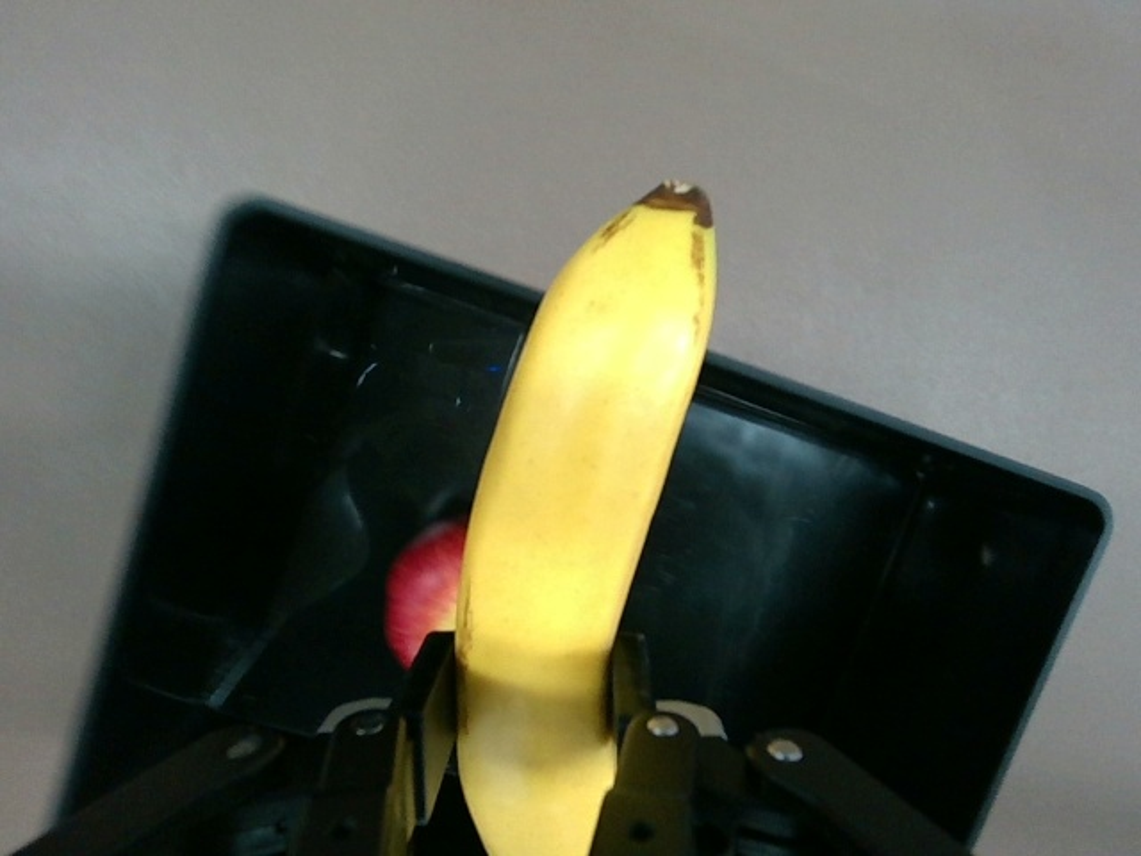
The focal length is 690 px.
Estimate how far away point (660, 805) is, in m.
0.090
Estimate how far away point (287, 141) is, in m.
0.299
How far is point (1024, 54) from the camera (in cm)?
32.0
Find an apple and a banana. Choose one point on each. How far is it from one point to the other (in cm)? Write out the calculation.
Apple: at (421, 587), depth ≈ 26.8 cm
Banana: at (603, 378), depth ≈ 12.3 cm
Difference in the image plane ≈ 9.5 cm
Depth difference = 26.8 − 12.3 = 14.5 cm
Distance = √(difference in the image plane² + depth difference²) = √(9.5² + 14.5²) = 17.3 cm
